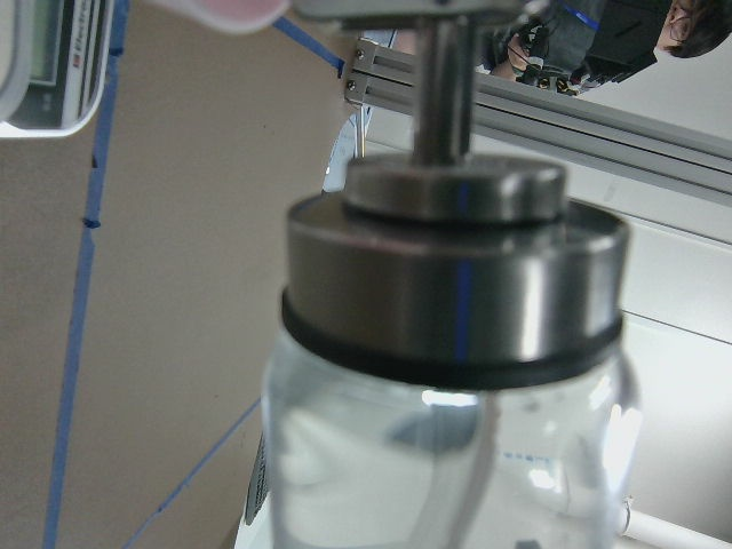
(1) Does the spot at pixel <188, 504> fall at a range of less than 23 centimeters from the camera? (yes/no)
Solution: No
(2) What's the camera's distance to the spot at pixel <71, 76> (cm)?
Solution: 17.9 centimeters
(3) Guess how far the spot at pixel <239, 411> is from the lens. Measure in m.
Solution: 0.585 meters
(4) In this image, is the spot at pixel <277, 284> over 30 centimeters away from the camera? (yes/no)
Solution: Yes
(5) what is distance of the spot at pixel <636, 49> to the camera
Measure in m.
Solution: 1.075 meters
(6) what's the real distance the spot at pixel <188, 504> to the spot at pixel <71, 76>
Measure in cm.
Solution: 45.0 centimeters
